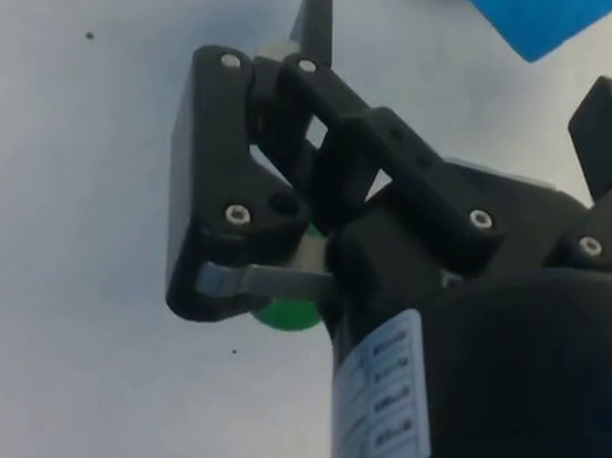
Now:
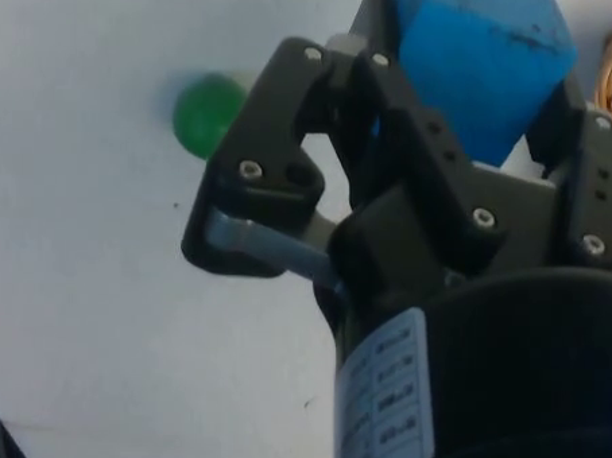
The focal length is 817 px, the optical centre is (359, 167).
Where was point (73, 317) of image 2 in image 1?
[110, 457]
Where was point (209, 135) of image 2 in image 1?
[284, 305]
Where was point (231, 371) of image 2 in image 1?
out of view
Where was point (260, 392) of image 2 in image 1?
out of view
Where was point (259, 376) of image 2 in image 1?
out of view
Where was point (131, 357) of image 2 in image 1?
out of view
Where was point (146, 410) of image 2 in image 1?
out of view
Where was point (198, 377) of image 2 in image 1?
out of view
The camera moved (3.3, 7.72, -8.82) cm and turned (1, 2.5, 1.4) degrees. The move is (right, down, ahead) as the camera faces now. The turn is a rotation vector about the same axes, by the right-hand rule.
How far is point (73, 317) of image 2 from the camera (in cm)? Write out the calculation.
Match in image 1: (110, 457)
Lens distortion: small
Without the rotation = (110, 457) rotated by (-1, -2.5, -1.4) degrees = (76, 484)
Disparity in y = 484 − 317 = 167 px
Pixels from centre = 484 − 167 = 317 px
Depth = (focal length × move down − pixels from centre × move ahead) ÷ disparity = (817 × 7.72 − 317 × (-8.82)) ÷ 167 = (6307.24 − (-2795.94)) ÷ 167 = 9103.18 ÷ 167 = 54.5 cm
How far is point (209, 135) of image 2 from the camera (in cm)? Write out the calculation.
Match in image 1: (284, 305)
Lens distortion: small
Without the rotation = (284, 305) rotated by (-1, -2.5, -1.4) degrees = (251, 323)
Disparity in y = 323 − 135 = 188 px
Pixels from centre = 323 − 167 = 156 px
Depth = (focal length × move down − pixels from centre × move ahead) ÷ disparity = (817 × 7.72 − 156 × (-8.82)) ÷ 188 = (6307.24 − (-1375.92)) ÷ 188 = 7683.16 ÷ 188 = 40.9 cm
